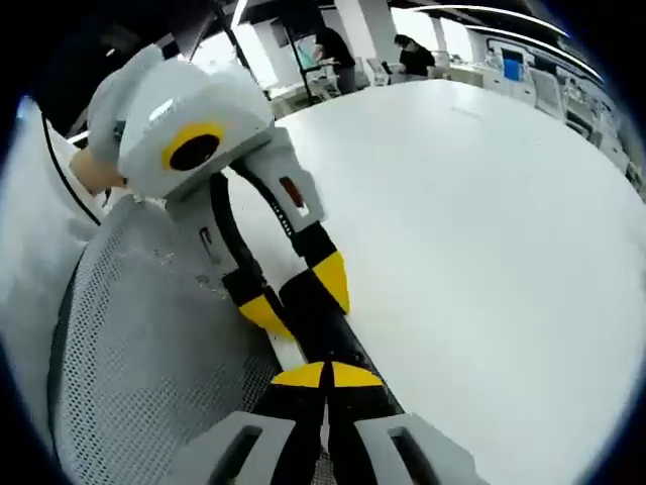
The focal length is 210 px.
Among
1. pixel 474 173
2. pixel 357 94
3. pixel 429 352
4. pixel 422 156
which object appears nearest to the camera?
pixel 429 352

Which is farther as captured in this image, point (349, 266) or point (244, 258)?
point (349, 266)

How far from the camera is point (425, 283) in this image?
15.5 centimetres

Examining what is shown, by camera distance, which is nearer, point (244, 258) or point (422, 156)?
point (244, 258)

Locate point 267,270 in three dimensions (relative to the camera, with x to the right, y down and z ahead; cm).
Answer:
(-5.7, 1.2, 21.3)

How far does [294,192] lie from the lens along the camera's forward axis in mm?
126

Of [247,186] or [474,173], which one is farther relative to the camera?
[247,186]

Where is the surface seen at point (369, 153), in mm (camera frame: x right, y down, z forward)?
(71, -163, 297)

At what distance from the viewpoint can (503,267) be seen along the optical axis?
0.136 meters

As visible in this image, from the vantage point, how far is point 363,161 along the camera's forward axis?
11.27 inches

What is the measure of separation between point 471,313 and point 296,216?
143mm

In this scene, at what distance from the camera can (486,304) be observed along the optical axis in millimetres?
127

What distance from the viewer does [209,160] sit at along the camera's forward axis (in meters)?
0.081

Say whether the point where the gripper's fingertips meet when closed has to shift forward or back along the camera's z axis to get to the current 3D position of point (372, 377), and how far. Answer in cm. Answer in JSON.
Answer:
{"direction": "back", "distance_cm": 4.3}

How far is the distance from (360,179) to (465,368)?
238mm

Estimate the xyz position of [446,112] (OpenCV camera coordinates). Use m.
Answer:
(0.287, -0.342, 0.351)

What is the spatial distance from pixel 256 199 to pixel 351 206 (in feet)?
0.515

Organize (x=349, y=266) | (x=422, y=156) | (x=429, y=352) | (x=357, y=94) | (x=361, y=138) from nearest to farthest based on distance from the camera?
(x=429, y=352)
(x=349, y=266)
(x=422, y=156)
(x=361, y=138)
(x=357, y=94)

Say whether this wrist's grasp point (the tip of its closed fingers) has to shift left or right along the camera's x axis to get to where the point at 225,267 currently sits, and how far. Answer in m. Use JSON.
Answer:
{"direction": "left", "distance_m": 0.075}

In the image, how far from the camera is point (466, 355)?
0.112 meters

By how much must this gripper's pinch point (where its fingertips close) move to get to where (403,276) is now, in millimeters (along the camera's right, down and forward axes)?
(53, -41, 37)

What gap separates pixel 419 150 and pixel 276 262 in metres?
0.262

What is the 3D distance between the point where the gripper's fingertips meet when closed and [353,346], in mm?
10

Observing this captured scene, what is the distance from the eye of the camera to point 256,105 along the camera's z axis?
0.070 m

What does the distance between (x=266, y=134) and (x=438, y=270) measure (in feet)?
0.515

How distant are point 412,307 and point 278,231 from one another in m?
0.168

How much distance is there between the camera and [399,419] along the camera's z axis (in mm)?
51
